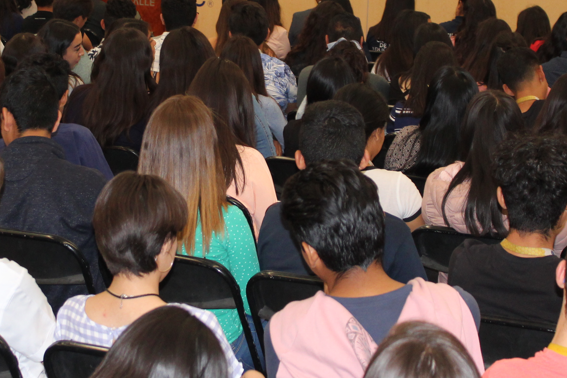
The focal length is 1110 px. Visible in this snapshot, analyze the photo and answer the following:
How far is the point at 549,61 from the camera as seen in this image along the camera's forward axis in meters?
5.91

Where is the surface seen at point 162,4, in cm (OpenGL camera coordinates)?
(-68, 103, -611)

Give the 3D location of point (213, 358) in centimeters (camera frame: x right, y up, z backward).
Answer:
(-10, -25, -166)

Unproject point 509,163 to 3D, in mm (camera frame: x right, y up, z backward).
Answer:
(558, 65, -2792)

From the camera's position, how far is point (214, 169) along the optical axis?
9.93 ft

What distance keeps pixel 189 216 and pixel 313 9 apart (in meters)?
3.19

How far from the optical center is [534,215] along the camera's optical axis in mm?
2765

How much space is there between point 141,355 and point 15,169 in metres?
1.75

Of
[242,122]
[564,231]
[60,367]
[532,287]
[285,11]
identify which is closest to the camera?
[60,367]

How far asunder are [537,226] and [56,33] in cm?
296

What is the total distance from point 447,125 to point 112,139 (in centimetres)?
129

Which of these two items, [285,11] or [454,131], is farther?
[285,11]

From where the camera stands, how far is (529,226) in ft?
9.12

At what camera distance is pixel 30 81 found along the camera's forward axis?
3378 mm

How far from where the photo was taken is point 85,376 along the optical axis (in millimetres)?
2164

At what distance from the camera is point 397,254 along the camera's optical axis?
9.01 ft

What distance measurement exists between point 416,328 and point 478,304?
1.22 m

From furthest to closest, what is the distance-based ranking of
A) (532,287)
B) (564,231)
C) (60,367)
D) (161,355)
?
(564,231) > (532,287) > (60,367) > (161,355)

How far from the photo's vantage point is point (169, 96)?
4287 millimetres

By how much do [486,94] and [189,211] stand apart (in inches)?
43.6

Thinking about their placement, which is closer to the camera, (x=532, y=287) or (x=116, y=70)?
(x=532, y=287)

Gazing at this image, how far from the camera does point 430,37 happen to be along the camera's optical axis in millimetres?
5543

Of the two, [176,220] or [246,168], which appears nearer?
[176,220]
